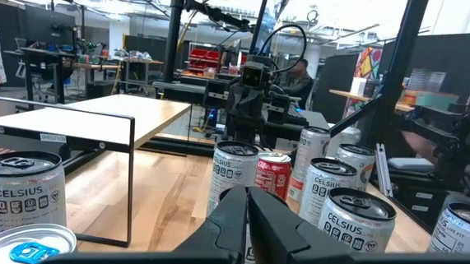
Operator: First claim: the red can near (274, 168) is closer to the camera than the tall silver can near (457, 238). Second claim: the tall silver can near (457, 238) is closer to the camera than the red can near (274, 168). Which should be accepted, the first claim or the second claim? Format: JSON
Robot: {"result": "the second claim"}
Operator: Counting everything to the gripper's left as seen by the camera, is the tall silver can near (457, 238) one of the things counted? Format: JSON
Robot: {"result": "no"}
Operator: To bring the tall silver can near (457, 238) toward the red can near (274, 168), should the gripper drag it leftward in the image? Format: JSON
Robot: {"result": "yes"}
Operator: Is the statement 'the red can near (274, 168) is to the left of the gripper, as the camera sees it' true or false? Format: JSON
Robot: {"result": "false"}
